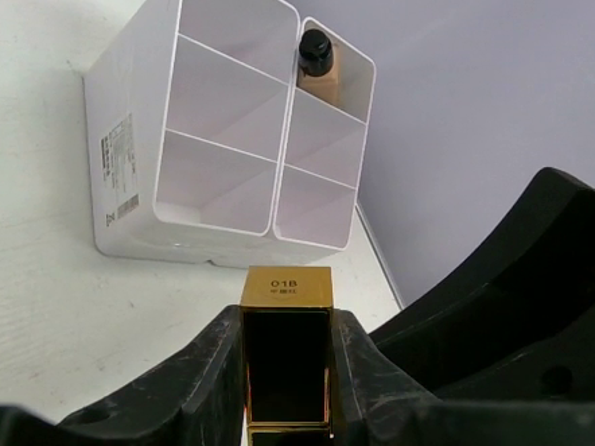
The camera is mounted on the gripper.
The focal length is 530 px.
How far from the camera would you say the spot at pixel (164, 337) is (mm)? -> 364
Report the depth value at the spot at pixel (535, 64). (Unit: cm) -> 53.9
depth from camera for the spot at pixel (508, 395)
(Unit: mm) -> 129
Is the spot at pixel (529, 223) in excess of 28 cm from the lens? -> no
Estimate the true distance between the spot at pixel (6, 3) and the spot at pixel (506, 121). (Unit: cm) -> 46.5
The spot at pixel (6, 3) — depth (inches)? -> 14.5
